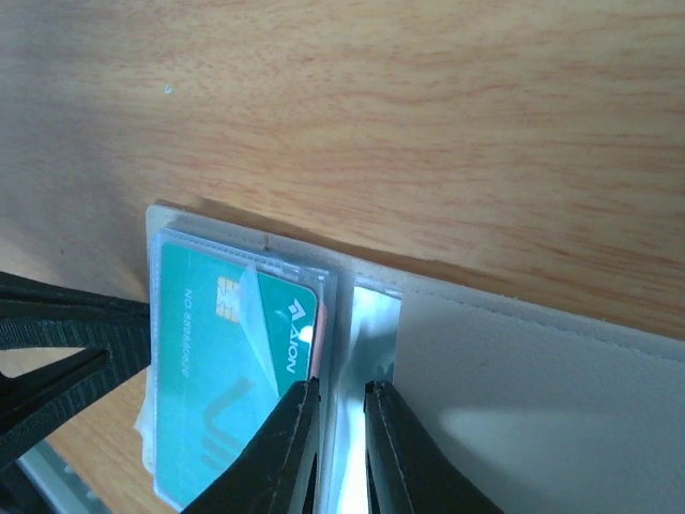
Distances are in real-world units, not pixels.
distance pixel [351, 454] to pixel [137, 239] = 11 centimetres
depth to pixel [344, 81] = 9 centimetres
Euclidean pixel [194, 486]–pixel [577, 159] = 14 centimetres
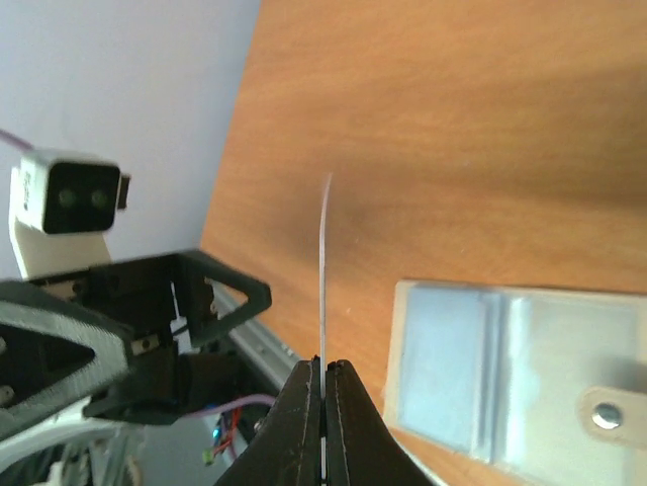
distance pixel [126, 127] to pixel [356, 165] = 43 centimetres
depth to pixel [367, 363] = 31 centimetres
Euclidean pixel [168, 199]–pixel [286, 209] = 32 centimetres
